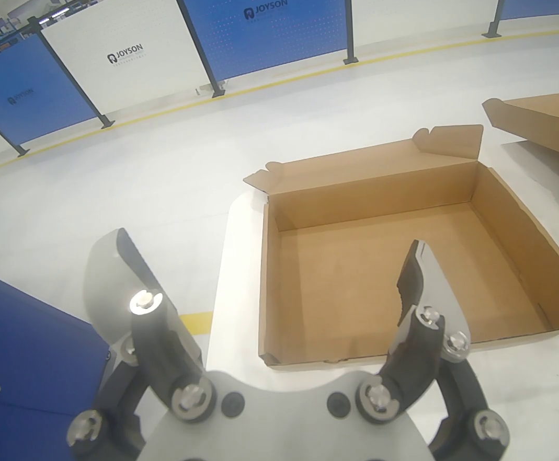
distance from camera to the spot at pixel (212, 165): 2.03m
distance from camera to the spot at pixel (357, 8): 2.31m
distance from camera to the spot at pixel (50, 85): 2.78m
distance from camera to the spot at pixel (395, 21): 2.40m
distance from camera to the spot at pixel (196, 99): 3.04m
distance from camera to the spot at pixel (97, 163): 2.59m
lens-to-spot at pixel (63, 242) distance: 1.86m
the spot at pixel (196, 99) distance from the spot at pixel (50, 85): 1.67m
